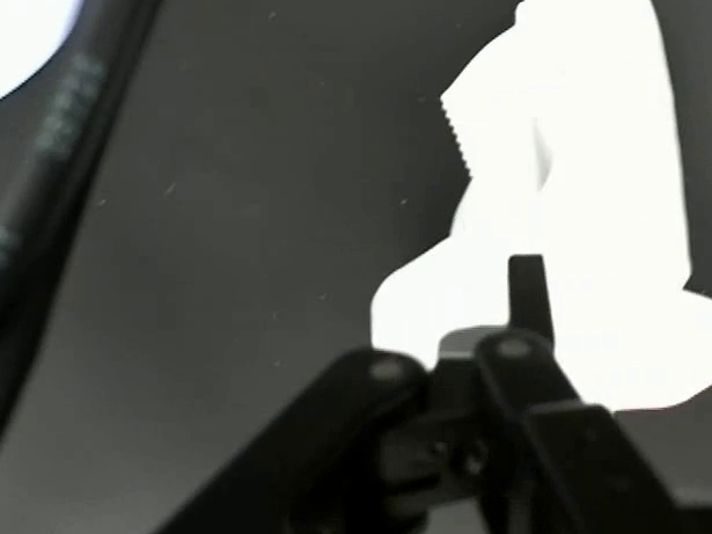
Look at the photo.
camera-to-point at 152,134 minus camera-to-point at 672,510 (cm)? Roughly is fine.
Answer:
My estimate is 25 centimetres.
camera-to-cloth at 607,141 minus camera-to-point at 254,524 (cm)? Roughly is fine.
Answer:
My estimate is 19 centimetres.
camera-to-point at 261,355 minus camera-to-point at 512,196 (cm)? Roughly is fine.
Answer:
My estimate is 7 centimetres.
camera-to-point at 214,388 minus camera-to-point at 682,524 (cm)? Roughly is fine.
Answer:
My estimate is 30 centimetres.
How far does the point at 152,134 sit from the cloth at 607,141 (cm)? Roughly is fine.
Answer:
Around 17 centimetres, point to point.
